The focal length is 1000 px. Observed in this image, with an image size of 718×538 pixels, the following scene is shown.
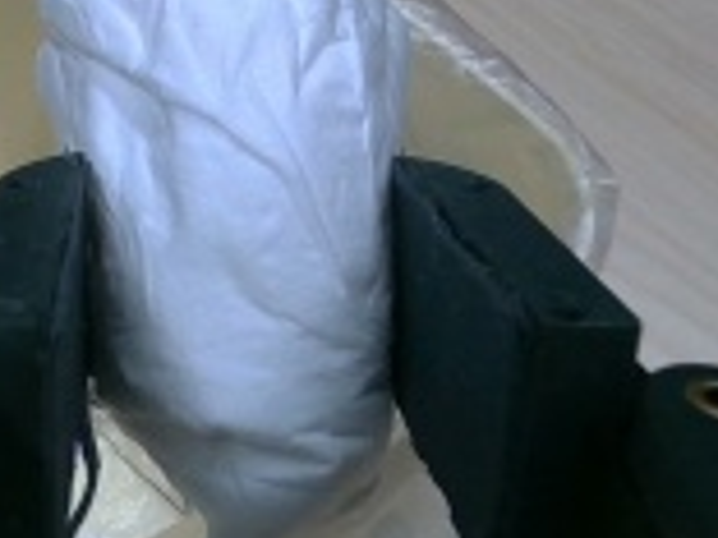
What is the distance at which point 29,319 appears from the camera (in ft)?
0.228

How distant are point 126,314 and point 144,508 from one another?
0.656ft

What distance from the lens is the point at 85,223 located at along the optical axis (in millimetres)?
93

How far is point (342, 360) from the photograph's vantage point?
0.316ft

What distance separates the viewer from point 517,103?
0.184 meters

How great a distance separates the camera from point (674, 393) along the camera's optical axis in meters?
0.076

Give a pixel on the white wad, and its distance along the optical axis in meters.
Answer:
[223, 172], 0.093 meters

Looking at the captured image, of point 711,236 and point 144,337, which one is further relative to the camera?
point 711,236

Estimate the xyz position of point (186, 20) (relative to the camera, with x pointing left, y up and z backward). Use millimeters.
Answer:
(16, 24, -93)

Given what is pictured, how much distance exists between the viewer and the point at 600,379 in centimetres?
7.8

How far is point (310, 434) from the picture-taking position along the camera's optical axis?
0.095 meters

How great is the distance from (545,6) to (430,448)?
339 millimetres

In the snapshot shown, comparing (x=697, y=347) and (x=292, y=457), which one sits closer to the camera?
(x=292, y=457)

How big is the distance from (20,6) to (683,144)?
0.775 ft

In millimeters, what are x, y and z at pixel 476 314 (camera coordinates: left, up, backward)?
(-9, -3, -83)

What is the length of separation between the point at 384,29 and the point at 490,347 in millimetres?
43

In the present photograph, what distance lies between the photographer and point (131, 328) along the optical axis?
9.4 cm
